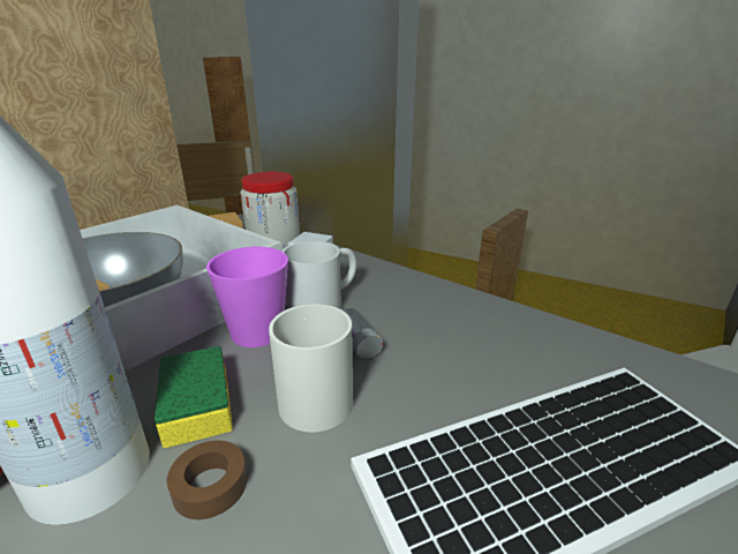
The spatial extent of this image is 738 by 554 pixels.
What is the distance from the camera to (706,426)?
0.380 metres

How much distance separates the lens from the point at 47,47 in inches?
30.23

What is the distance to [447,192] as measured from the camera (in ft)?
9.346

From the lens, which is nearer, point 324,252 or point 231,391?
point 231,391

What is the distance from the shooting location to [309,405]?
0.378 meters

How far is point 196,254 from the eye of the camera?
72.9cm

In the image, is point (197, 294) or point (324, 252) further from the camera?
point (324, 252)

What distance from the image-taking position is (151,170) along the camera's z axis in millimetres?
970

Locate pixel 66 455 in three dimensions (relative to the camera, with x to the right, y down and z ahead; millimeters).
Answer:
(-202, 119, 292)

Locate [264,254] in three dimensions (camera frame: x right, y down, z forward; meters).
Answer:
(-0.125, -0.027, 0.527)

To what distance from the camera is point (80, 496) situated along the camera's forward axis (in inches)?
12.17

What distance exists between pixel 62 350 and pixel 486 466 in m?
0.304

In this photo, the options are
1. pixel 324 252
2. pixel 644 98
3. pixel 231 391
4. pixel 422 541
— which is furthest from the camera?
pixel 644 98

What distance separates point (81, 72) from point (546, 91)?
2.235 metres

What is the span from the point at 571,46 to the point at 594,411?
2394mm

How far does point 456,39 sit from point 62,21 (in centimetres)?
216.8

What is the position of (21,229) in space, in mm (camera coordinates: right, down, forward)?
(-187, -26, 235)

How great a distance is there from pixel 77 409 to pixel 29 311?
77 millimetres

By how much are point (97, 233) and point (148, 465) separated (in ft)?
1.370

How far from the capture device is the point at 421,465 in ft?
1.123

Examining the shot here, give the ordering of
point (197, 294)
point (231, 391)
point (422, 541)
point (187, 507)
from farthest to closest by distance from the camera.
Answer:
point (197, 294), point (231, 391), point (187, 507), point (422, 541)

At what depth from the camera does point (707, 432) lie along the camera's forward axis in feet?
1.216
